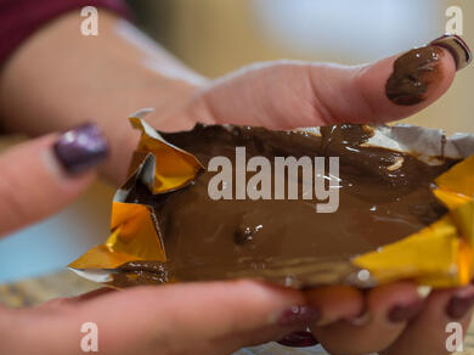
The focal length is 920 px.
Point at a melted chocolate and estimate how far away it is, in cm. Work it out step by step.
Location: (287, 224)
Opposite edges: (122, 268), (455, 161)
Apparent size = √((455 − 122)² + (268 − 161)²) = 350 px
Actual size ≈ 9.2 cm
Depth = focal length × actual size ÷ apparent size = 920 × 9.2 ÷ 350 = 24.2 cm
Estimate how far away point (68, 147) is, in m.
0.214
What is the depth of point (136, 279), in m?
0.236
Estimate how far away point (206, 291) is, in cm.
20.8
